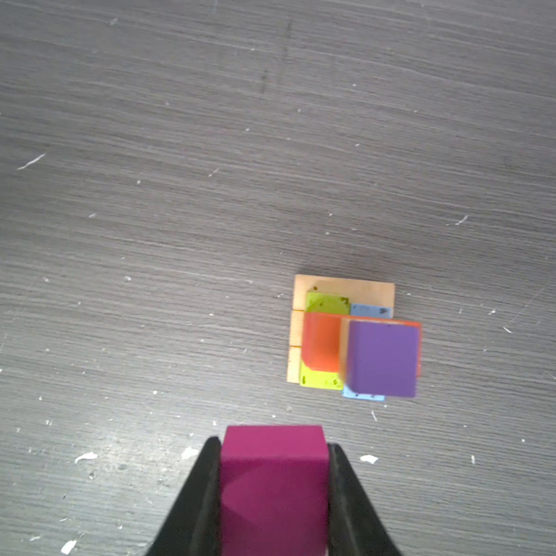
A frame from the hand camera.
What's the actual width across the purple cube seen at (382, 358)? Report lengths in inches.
1.2 inches.

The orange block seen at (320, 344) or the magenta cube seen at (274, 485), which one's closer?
The magenta cube.

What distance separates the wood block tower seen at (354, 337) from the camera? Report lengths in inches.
5.6 inches.

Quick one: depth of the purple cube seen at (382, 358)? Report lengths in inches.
5.4 inches.

